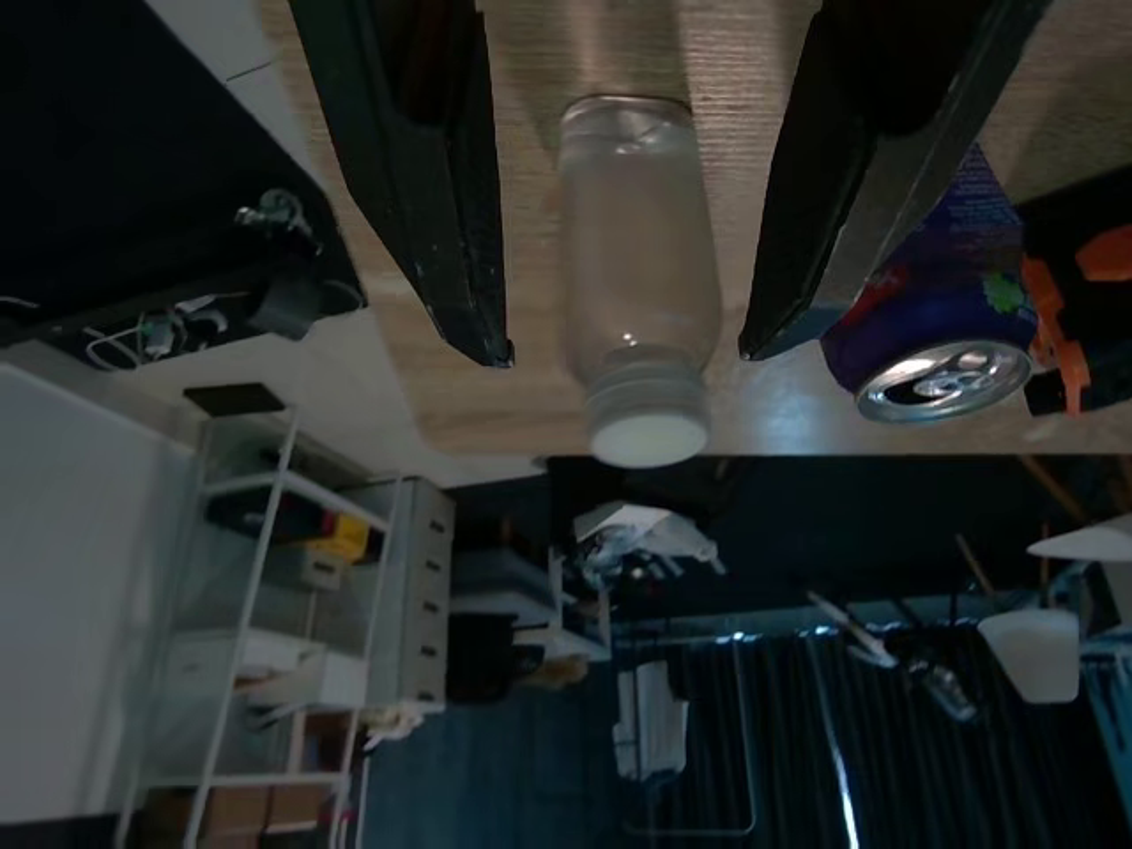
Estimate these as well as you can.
I'm about to grab the bottle. How wide is it in centimetres? Just the number.

4.1

